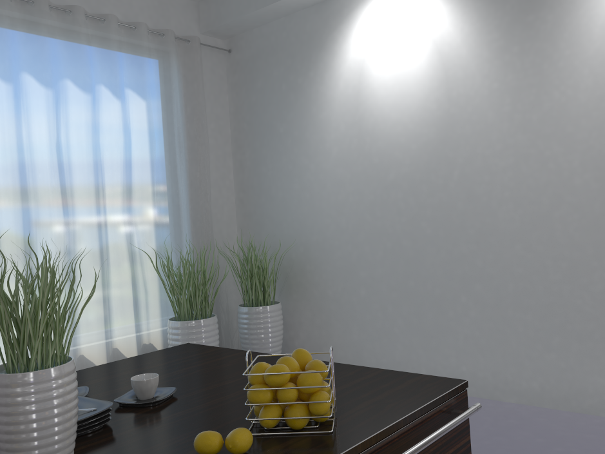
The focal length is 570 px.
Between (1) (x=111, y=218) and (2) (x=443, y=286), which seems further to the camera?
(1) (x=111, y=218)

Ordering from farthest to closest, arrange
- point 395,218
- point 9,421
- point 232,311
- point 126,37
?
point 232,311 > point 126,37 > point 395,218 > point 9,421

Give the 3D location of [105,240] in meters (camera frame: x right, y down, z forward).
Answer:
(-1.56, 0.10, 4.56)

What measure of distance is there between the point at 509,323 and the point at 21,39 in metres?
4.01

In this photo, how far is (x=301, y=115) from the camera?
5.06 m

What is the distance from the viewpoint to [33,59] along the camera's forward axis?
4.18 meters

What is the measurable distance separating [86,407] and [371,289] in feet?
11.1

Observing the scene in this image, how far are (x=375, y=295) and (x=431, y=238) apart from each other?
0.69 metres

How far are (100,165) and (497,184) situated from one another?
303 centimetres

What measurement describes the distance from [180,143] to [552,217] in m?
3.12

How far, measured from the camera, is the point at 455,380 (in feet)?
5.32

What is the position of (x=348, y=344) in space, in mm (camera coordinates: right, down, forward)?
(393, 995, 4836)

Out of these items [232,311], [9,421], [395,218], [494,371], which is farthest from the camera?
[232,311]

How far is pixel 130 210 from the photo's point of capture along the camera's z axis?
4.72 metres

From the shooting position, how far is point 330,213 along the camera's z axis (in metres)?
4.90

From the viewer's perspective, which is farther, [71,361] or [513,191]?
[513,191]

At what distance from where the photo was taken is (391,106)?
175 inches

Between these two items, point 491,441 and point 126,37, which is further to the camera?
point 126,37

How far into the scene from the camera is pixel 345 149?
476cm

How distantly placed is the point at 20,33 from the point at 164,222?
180 cm

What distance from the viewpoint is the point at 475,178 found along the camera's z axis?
13.2ft

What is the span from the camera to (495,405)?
391 centimetres

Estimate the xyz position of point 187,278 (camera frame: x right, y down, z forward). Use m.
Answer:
(-0.87, 0.38, 4.31)
